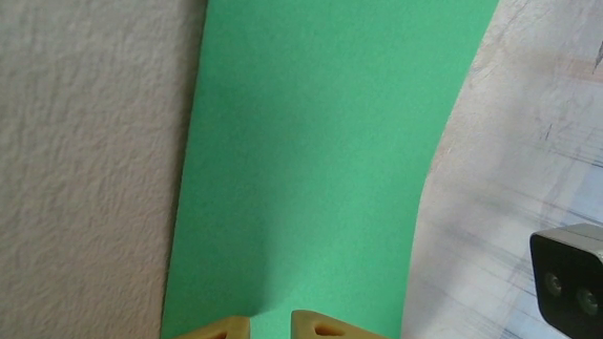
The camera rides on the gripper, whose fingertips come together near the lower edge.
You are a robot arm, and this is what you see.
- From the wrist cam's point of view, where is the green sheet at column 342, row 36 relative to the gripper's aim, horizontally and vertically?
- 1.4cm to the right; 6.2cm up
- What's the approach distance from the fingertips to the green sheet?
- roughly 1.2cm
